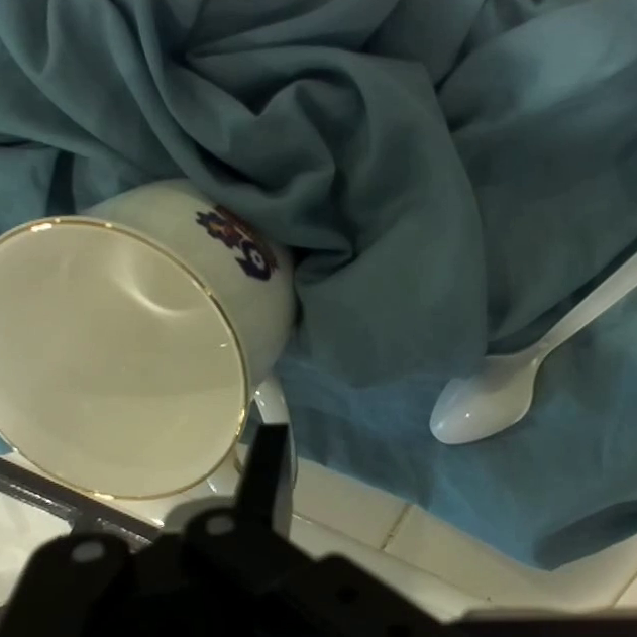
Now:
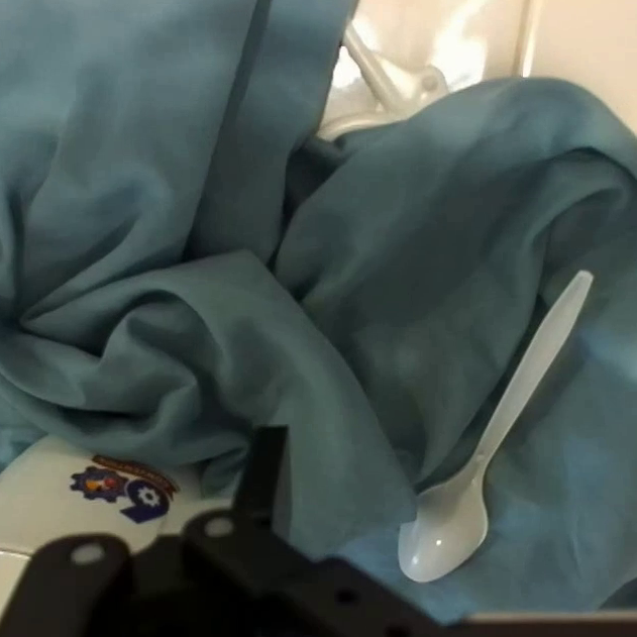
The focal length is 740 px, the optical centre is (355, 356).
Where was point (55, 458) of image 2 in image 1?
[178, 195]
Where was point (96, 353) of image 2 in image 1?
[254, 109]
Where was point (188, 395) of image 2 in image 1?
[322, 180]
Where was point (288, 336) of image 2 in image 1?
[437, 155]
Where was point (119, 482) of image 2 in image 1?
[235, 235]
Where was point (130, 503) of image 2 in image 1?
[243, 256]
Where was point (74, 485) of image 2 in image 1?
[198, 219]
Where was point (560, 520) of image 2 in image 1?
[597, 422]
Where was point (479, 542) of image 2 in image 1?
[513, 421]
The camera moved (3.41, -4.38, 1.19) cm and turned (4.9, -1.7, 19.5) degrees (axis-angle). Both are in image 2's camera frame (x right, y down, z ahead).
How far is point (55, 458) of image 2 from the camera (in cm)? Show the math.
In image 1: (178, 195)
Lens distortion: small
Corrected for the turn = (178, 195) rotated by (-4.9, 1.7, -19.5) degrees = (170, 323)
Disparity in y = 323 - 458 = -135 px
Pixels from centre = 323 - 356 = -33 px
Depth = (focal length * move down - pixels from centre * move ahead) / disparity = (740 * (-4.38) - (-33) * 1.19) / (-135) = (-3241.2 - (-39.27)) / (-135) = -3201.93 / (-135) = 23.7 cm
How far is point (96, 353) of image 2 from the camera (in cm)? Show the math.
In image 1: (254, 109)
Lens distortion: small
Corrected for the turn = (254, 109) rotated by (-4.9, 1.7, -19.5) degrees = (214, 220)
Disparity in y = 220 - 353 = -133 px
Pixels from centre = 220 - 356 = -136 px
Depth = (focal length * move down - pixels from centre * move ahead) / disparity = (740 * (-4.38) - (-136) * 1.19) / (-133) = (-3241.2 - (-161.84)) / (-133) = -3079.36 / (-133) = 23.2 cm
